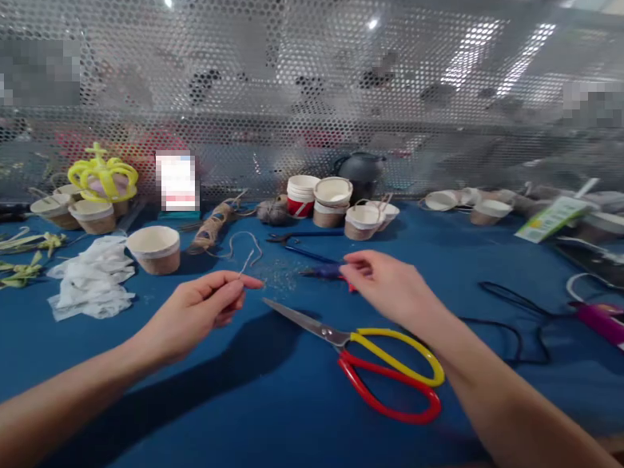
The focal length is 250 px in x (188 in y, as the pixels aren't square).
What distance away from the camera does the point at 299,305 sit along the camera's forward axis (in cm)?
37.8

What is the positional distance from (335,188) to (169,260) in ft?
1.243

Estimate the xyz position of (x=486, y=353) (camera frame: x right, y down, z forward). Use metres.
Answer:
(0.139, 0.129, 0.246)

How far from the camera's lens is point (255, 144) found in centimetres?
67.3

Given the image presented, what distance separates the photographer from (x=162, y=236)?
14.07 inches

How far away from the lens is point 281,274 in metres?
0.429

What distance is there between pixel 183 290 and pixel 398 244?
1.543ft

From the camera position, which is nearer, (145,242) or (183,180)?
(145,242)

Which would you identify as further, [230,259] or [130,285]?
[230,259]

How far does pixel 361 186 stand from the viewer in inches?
22.78

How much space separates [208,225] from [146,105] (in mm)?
540

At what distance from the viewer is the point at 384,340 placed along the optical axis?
35.4cm

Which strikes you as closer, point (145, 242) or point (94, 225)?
point (145, 242)

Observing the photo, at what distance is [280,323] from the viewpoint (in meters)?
0.346

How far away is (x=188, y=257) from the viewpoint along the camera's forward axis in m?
0.448

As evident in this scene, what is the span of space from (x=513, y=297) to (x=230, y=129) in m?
0.773

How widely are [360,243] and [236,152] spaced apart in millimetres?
457

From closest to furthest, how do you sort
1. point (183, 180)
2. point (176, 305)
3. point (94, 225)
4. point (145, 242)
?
point (176, 305) → point (145, 242) → point (94, 225) → point (183, 180)

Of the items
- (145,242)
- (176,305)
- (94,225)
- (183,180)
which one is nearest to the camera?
(176,305)

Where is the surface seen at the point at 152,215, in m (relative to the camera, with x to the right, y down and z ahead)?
(-0.352, -0.053, 0.507)

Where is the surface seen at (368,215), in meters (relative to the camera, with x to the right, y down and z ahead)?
(0.116, -0.053, 0.565)

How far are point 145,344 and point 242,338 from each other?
156 mm

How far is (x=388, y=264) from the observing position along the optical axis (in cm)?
28.3
